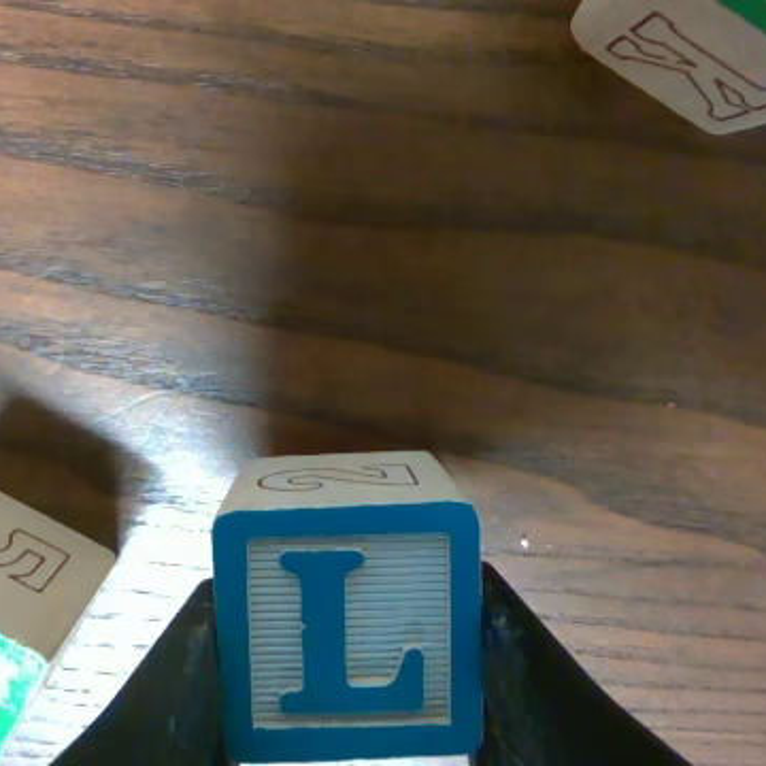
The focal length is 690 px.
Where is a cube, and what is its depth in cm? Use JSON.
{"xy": [347, 556], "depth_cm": 8.1}
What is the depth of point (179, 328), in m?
0.11
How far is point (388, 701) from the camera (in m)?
0.08
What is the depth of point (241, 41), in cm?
10.3
